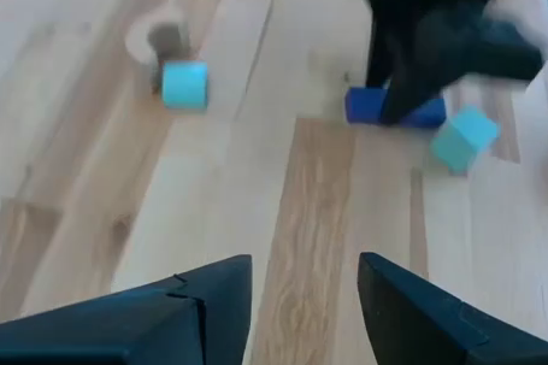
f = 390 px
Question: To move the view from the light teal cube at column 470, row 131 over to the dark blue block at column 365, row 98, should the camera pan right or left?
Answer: left

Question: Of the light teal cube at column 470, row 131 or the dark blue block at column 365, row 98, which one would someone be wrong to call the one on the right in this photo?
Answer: the dark blue block

